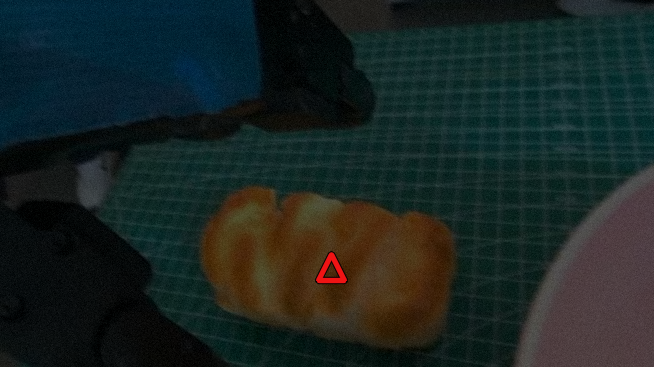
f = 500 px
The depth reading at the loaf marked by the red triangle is 19.7 centimetres.
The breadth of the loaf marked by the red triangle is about 5.9 centimetres.
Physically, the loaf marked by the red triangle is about 10.6 centimetres in length.
